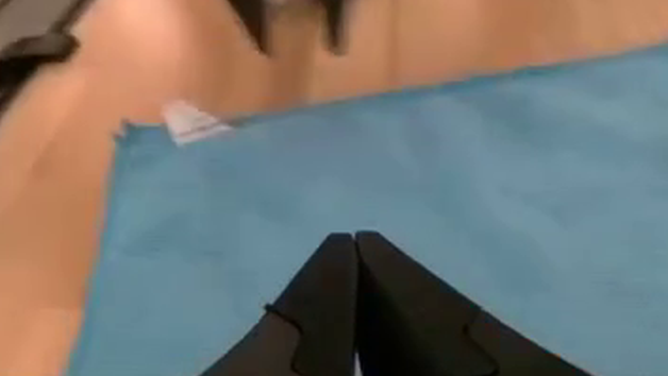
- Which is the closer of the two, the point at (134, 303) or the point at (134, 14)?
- The point at (134, 303).
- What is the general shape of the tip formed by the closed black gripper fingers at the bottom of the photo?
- Pointed, like a wedge
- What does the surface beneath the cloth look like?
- The cloth lies on a smooth, light tan or orange-brown surface.
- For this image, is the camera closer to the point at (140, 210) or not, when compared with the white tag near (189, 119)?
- Yep.
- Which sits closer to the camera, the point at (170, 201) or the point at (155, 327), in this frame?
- The point at (155, 327).
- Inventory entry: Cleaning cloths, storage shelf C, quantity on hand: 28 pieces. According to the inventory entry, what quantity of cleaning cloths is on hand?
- 28 pieces
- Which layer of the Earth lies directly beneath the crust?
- The mantle lies directly beneath the Earth's crust.
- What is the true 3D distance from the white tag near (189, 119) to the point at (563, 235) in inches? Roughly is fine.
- 7 in.
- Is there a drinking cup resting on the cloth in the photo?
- No, there is no drinking cup on the cloth.
